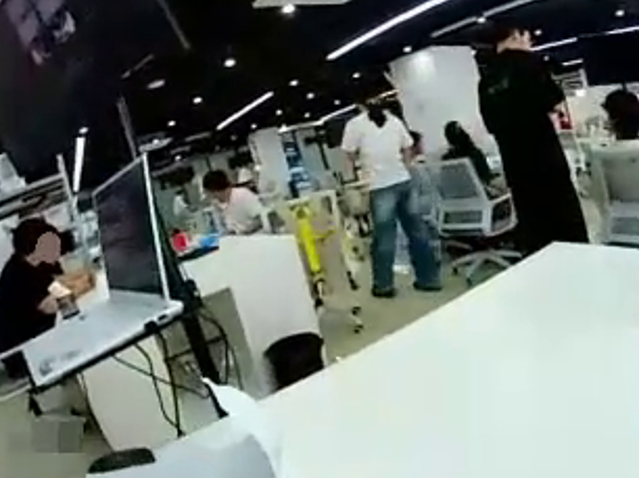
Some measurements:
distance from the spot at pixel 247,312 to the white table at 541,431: 1.78 m
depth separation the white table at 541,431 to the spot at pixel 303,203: 1.99 m
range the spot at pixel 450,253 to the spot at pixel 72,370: 3.43 m
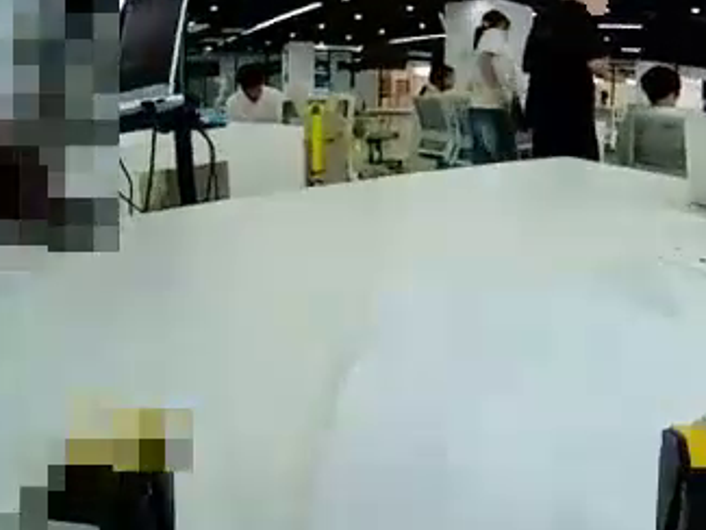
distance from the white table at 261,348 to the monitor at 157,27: 0.67 m
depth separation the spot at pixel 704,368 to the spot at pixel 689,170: 0.34 m
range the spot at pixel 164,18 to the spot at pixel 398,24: 5.18 m
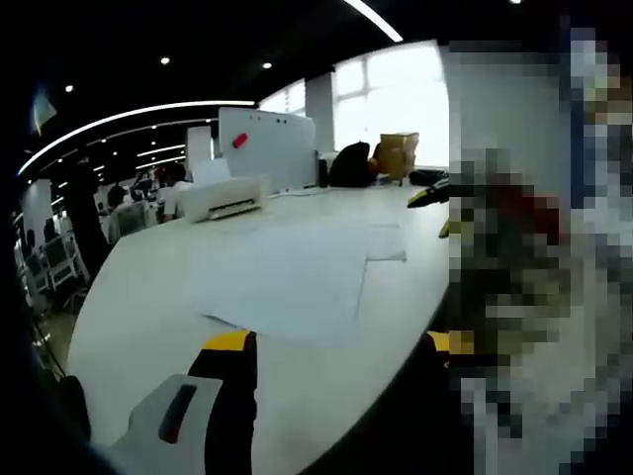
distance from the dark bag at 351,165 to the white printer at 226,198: 0.98 m
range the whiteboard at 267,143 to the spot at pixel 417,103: 1.97 m
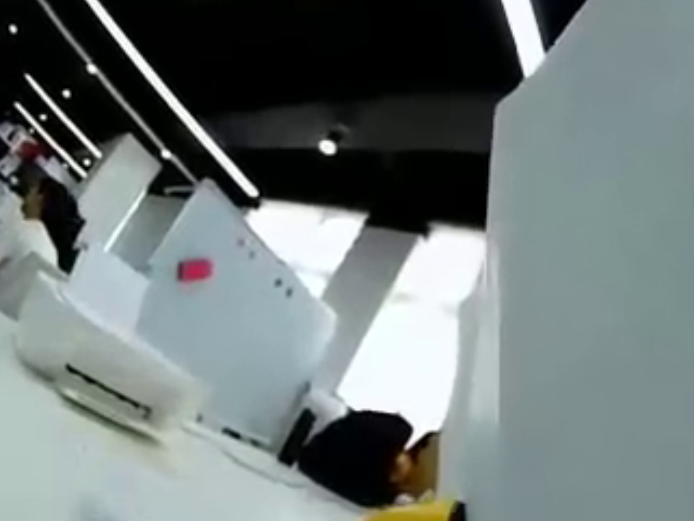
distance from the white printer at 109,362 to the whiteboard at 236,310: 0.66 m
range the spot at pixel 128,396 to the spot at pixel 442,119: 2.42 m
